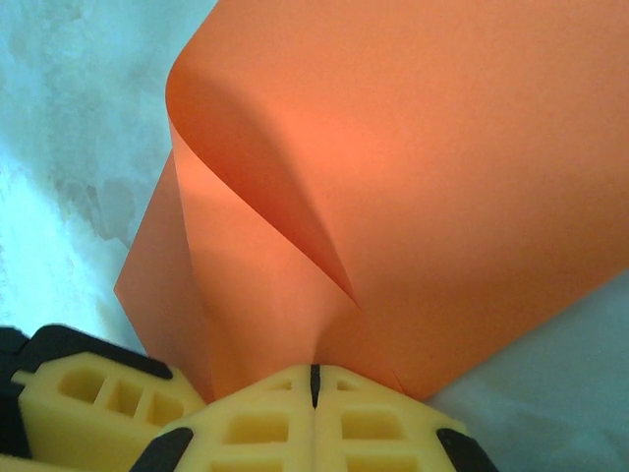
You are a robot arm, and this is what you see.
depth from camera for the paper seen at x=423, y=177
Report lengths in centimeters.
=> 7.1 cm
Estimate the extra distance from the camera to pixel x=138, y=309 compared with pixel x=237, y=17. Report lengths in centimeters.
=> 5.5 cm
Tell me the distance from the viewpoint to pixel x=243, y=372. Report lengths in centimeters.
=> 11.2 cm
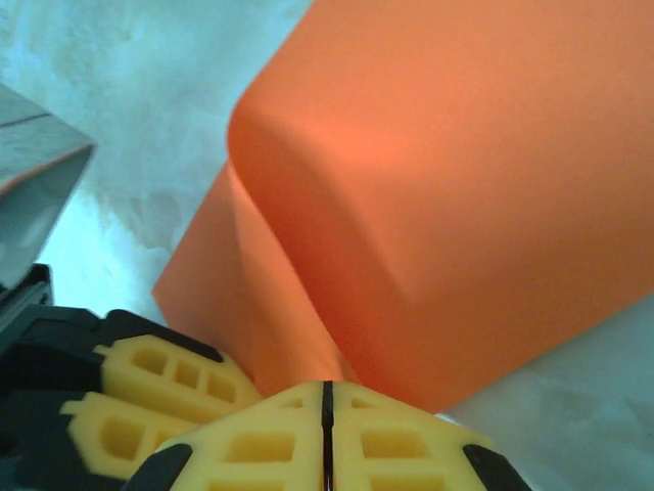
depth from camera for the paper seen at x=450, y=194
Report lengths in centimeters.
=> 8.9 cm
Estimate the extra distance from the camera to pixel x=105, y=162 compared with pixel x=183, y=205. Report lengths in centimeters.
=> 3.6 cm
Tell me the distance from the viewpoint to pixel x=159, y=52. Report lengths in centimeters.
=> 15.1 cm
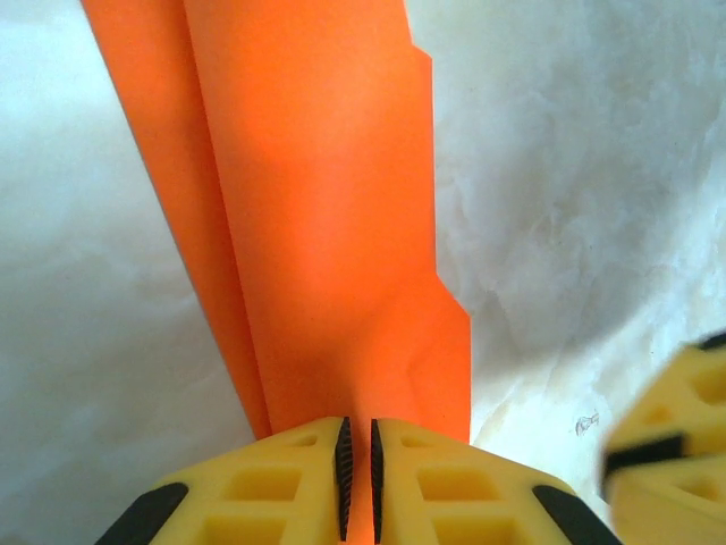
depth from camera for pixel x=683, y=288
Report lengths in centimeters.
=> 18.9 cm
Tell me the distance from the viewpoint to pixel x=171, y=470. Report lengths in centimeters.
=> 7.7 cm
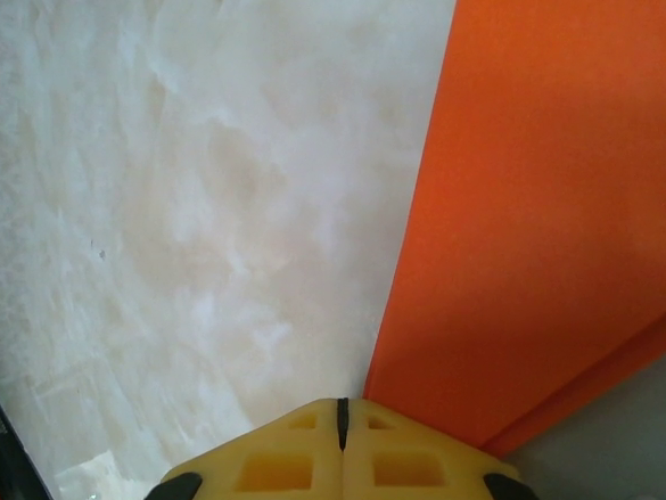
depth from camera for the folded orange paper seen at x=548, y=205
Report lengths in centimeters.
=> 6.4 cm
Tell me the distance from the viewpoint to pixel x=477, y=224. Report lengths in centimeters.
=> 7.1 cm
